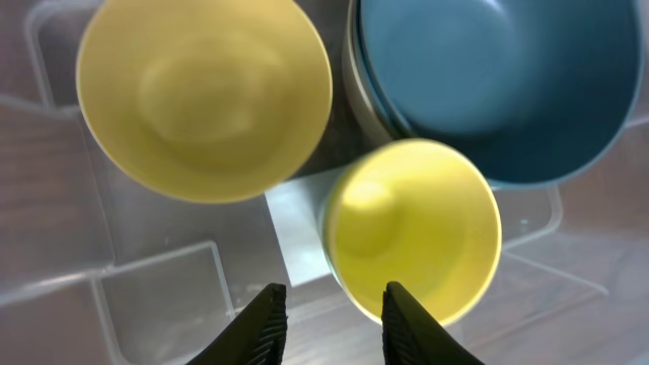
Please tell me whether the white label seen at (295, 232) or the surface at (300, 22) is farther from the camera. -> The white label seen at (295, 232).
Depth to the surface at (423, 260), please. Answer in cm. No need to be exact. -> 18 cm.
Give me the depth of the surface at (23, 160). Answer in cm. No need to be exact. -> 20 cm.
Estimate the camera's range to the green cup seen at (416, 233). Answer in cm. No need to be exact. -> 19 cm.
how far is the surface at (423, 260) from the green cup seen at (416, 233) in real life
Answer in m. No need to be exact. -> 0.02 m.
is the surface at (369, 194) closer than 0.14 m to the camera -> No.
